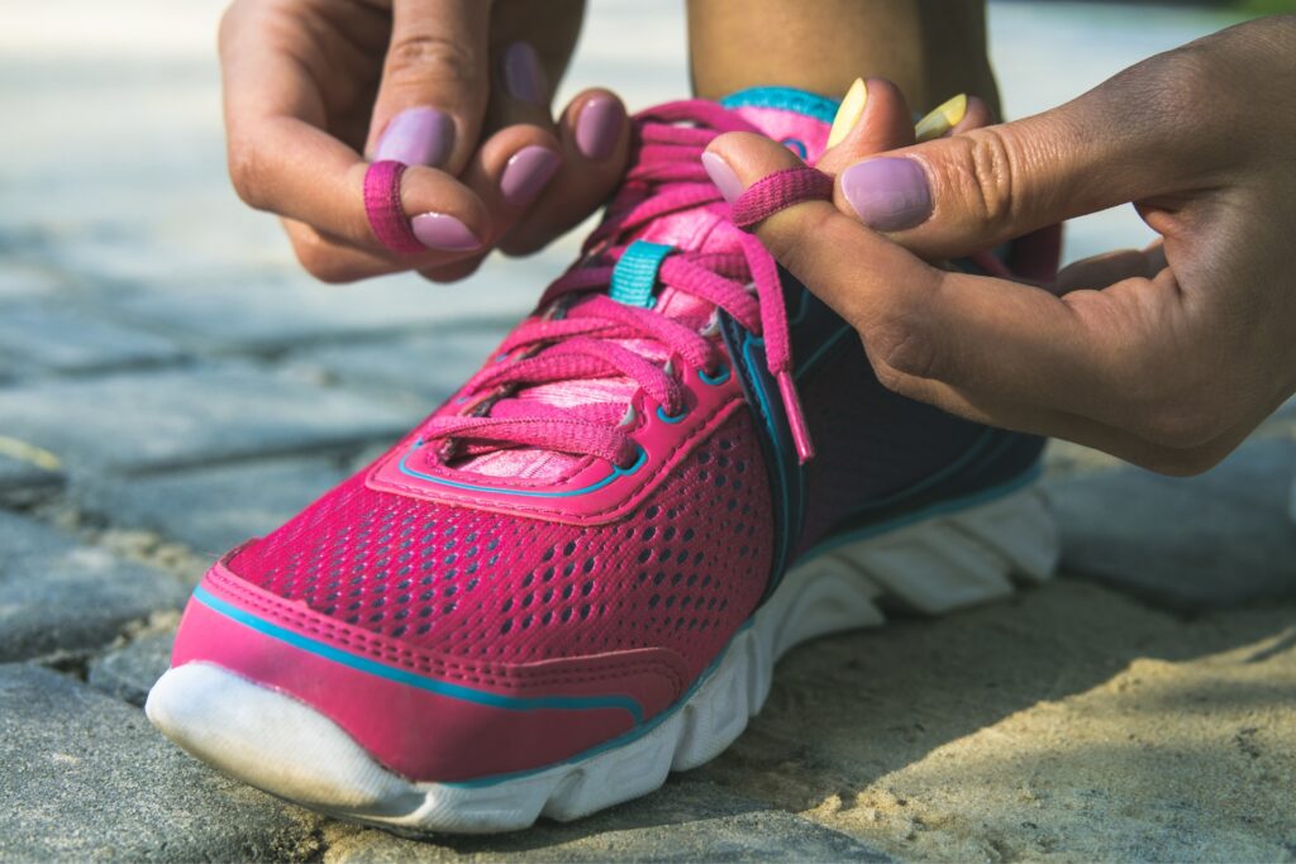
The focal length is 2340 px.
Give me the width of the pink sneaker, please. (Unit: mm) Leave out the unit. 93
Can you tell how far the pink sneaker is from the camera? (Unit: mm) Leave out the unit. 474
